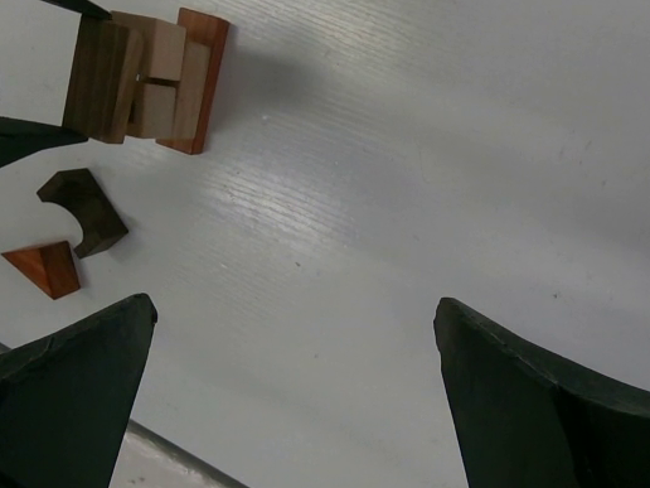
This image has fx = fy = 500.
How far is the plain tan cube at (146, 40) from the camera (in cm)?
25.0
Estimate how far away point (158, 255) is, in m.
0.38
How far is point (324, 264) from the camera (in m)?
0.34
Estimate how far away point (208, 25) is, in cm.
31.1
